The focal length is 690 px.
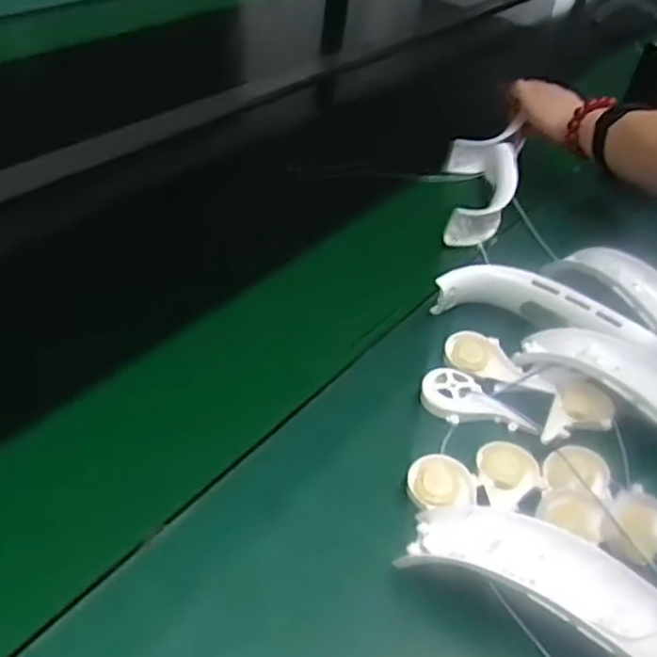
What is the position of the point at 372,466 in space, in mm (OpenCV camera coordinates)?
(31, 99, 493)

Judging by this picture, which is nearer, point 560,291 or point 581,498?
point 581,498

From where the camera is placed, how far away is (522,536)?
1.362 ft

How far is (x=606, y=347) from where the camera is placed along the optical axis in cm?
56.4

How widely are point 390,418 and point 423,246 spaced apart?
28.1cm

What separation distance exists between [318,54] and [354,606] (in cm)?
166.5

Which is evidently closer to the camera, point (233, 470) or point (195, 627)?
point (195, 627)

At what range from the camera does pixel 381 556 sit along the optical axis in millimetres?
432

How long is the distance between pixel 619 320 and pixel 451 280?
0.143m

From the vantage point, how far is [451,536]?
0.424 meters

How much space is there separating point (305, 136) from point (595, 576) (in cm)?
154.1

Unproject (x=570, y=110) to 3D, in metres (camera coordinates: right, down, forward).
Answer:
(0.277, -0.249, 0.786)

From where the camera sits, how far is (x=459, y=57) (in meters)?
1.537

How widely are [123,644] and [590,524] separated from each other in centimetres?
30.3

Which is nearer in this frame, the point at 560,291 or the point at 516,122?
the point at 560,291

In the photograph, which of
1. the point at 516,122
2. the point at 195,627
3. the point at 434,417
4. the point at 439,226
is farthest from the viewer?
the point at 516,122

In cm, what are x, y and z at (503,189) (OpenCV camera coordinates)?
(19.4, -15.5, 76.6)

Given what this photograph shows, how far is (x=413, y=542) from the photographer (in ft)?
1.422

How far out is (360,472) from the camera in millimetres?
486

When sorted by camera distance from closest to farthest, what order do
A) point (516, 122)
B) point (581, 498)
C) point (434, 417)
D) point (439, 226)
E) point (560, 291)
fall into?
1. point (581, 498)
2. point (434, 417)
3. point (560, 291)
4. point (439, 226)
5. point (516, 122)

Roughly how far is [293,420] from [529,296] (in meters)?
0.247

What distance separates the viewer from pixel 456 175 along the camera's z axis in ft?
2.806

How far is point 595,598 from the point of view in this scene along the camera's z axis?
413mm
